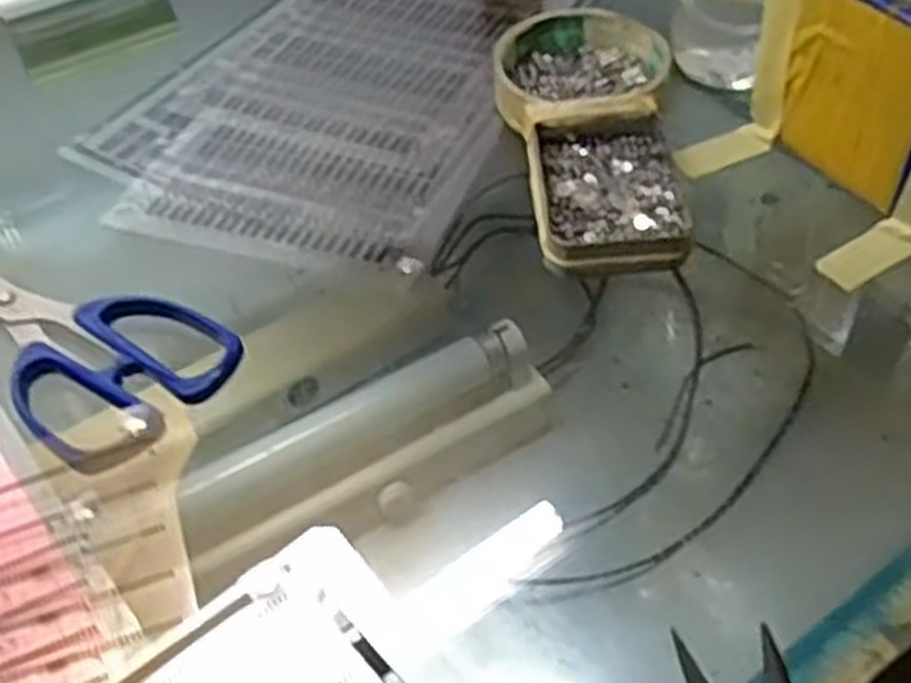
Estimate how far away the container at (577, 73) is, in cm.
46.6
